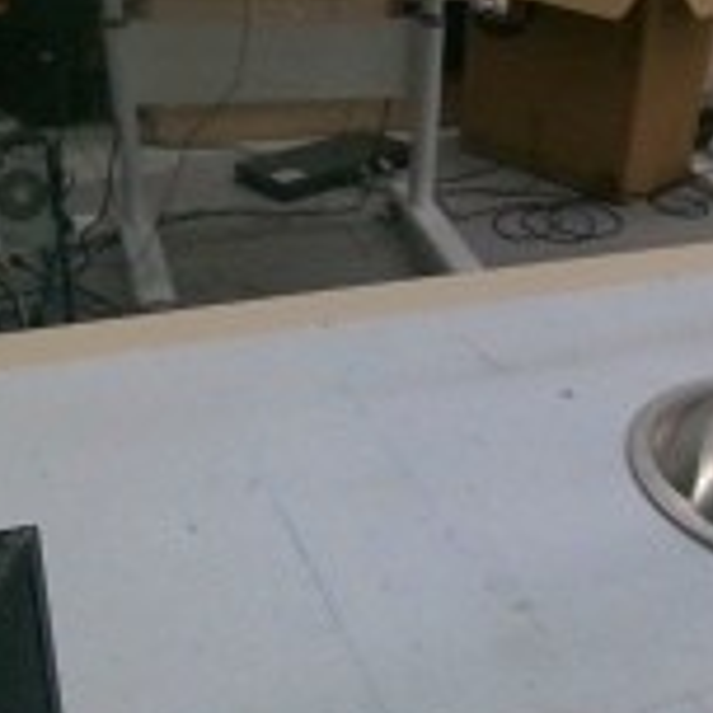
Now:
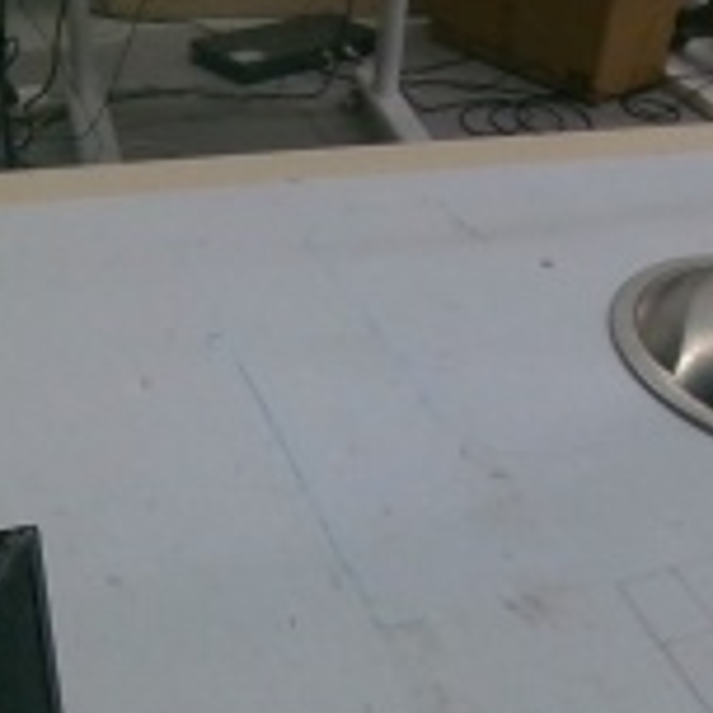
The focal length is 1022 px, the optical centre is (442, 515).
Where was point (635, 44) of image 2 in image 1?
[661, 144]
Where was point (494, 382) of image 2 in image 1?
[518, 514]
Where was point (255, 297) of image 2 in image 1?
[293, 441]
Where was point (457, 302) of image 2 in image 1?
[482, 436]
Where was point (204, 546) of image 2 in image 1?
[247, 687]
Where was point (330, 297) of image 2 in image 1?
[362, 438]
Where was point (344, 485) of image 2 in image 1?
[377, 622]
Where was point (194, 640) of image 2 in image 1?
out of view
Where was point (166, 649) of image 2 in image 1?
out of view
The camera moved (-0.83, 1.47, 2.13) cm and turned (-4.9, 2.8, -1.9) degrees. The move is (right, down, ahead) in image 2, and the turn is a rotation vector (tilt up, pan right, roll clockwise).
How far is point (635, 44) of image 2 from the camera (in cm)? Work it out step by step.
Match in image 1: (661, 144)
Lens distortion: small
With the camera's turn undone = (661, 144) rotated by (4.9, -2.8, 1.9) degrees = (630, 53)
Disparity in y = 53 − 44 = 9 px, too small to triangulate
Depth by eye ≈ 234.9 cm
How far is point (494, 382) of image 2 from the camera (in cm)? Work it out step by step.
Match in image 1: (518, 514)
Lens distortion: small
With the camera's turn undone = (518, 514) rotated by (4.9, -2.8, 1.9) degrees = (470, 428)
Disparity in y = 428 − 382 = 46 px
Pixels from centre = 428 − 515 = -87 px
Depth = (focal length × move down − pixels from centre × move ahead) ÷ disparity = (1022 × 1.47 − (-87) × 2.13) ÷ 46 = (1502.34 − (-185.31)) ÷ 46 = 1687.65 ÷ 46 = 36.7 cm
